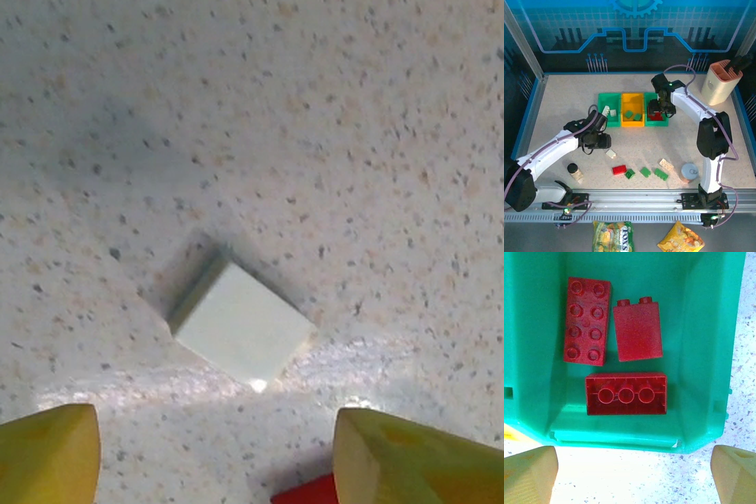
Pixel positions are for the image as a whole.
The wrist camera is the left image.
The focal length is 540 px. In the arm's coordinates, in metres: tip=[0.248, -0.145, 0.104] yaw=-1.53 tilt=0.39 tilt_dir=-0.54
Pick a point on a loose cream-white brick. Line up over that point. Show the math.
Loose cream-white brick: pixel (238, 323)
Going straight down, the gripper lands at: (157, 297)
Offset right in the image ≈ 0.025 m
Offset up in the image ≈ -0.006 m
Image right, in the arm's axes = (cos(yaw), sin(yaw)) = (cos(-1.53), sin(-1.53)) = (0.041, -0.999)
Image up, in the arm's axes = (-sin(yaw), cos(yaw)) = (0.999, 0.041)
Move = offset right · image right + offset up · image up = 0.025 · (0.041, -0.999) + (-0.006) · (0.999, 0.041) = (-0.005, -0.025) m
Goal = tip + move = (0.248, -0.145) + (-0.005, -0.025) = (0.243, -0.170) m
Distance to move = √((-0.005)² + (-0.025)²) = 0.025 m
Already lined up (within 0.02 m)? 0.025 ≥ 0.02, so no
